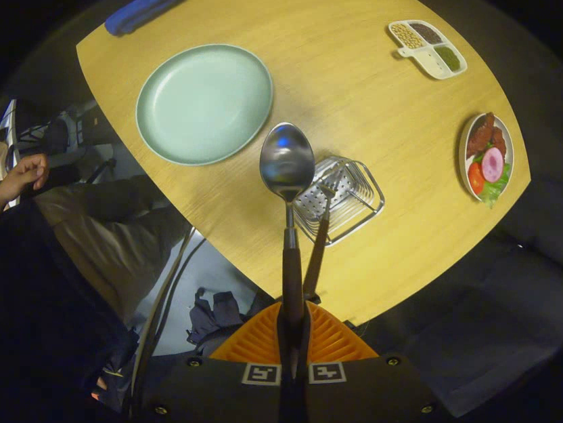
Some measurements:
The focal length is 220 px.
Would point (430, 364) be more than 150 mm from the camera in this shot?

yes

From the camera's point of view, which is nearer: point (385, 314) or point (368, 131)?

point (368, 131)

How far into the scene is point (354, 261), counting from the camera?

375 mm

Tell me the distance from the camera to point (241, 173).

318 mm

please estimate depth for point (268, 245)

359 mm

